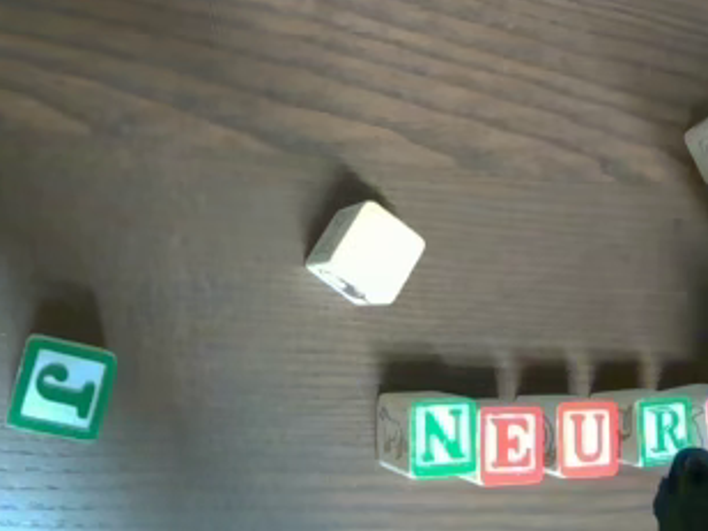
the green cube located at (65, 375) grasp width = 0.030 m
